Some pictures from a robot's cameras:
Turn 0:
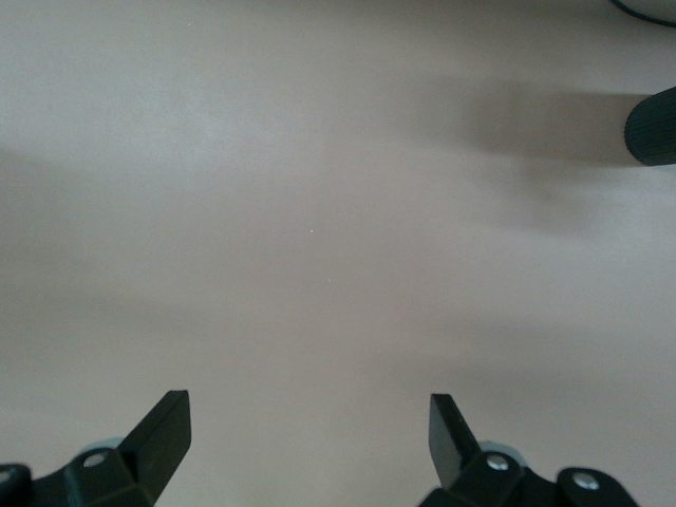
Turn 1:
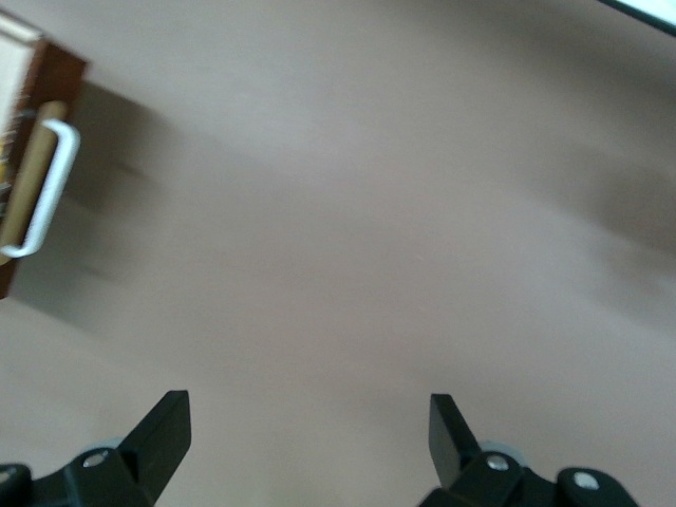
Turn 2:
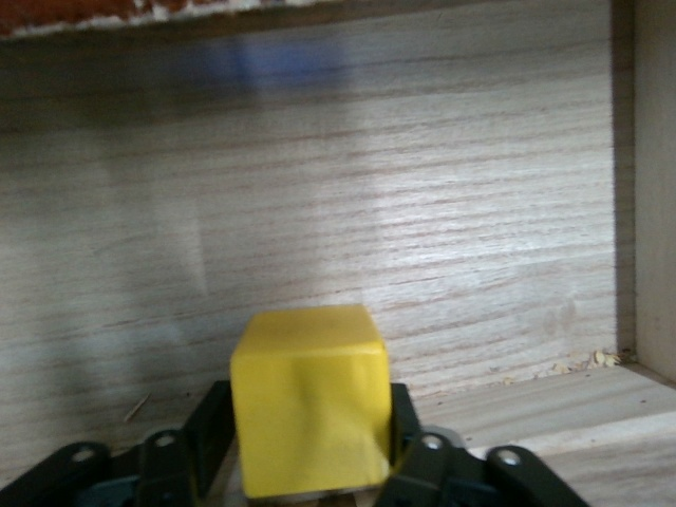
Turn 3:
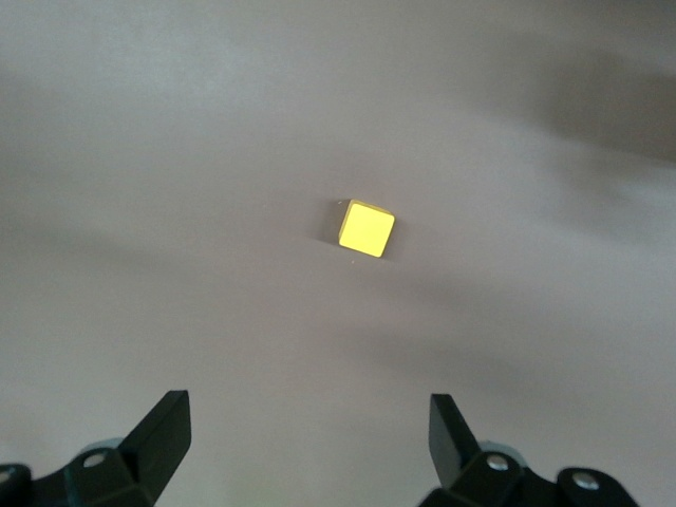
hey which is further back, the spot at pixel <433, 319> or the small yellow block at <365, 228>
spot at pixel <433, 319>
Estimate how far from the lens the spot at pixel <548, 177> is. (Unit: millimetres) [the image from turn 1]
576
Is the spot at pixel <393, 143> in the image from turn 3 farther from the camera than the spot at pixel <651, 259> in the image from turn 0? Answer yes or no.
no
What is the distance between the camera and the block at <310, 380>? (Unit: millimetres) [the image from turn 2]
126
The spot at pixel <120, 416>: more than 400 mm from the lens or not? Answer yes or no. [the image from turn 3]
yes
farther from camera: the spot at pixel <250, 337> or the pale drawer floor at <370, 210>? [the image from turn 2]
pale drawer floor at <370, 210>
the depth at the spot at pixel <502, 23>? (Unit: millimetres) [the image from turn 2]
161
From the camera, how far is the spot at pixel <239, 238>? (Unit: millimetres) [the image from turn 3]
506
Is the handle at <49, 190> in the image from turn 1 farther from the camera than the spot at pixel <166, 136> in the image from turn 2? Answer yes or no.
yes
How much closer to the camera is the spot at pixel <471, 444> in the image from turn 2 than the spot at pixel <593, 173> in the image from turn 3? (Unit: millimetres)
339
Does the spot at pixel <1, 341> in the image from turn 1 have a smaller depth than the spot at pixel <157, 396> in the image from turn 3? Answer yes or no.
no
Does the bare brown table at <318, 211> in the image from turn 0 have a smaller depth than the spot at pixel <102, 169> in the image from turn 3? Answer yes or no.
no
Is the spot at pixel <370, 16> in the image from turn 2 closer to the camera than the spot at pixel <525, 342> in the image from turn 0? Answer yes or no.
yes
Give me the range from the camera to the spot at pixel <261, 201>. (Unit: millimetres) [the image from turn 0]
590
